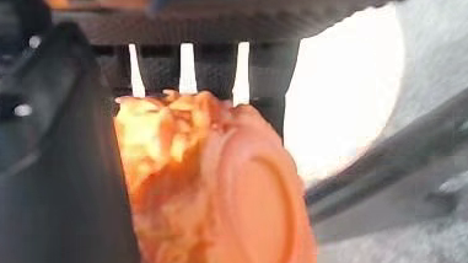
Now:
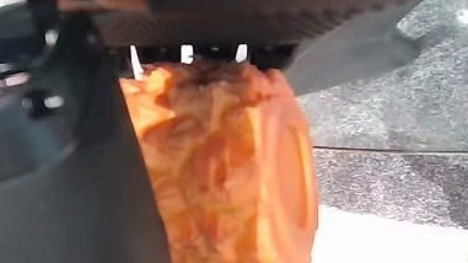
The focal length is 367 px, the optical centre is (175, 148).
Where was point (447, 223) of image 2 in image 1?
out of view
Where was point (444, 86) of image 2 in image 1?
out of view
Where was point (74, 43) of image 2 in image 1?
on the gripper
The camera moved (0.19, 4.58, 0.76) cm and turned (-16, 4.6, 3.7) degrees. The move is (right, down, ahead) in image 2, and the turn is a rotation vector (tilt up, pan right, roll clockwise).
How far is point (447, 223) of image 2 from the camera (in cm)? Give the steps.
Match in image 1: out of view, so can't triangulate
Depth by eye ≈ 56.4 cm
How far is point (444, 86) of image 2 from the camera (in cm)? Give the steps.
Match in image 1: out of view, so can't triangulate
Depth by eye ≈ 52.0 cm
